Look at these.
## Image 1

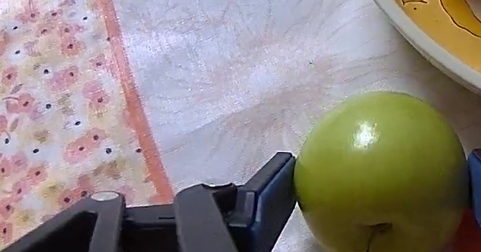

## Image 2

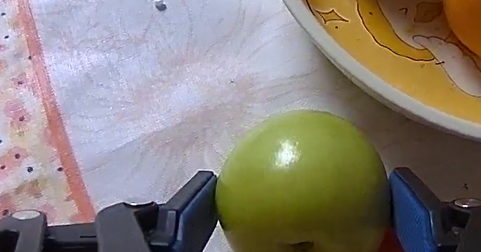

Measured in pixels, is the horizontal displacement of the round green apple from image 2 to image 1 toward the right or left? right
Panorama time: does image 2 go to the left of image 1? no
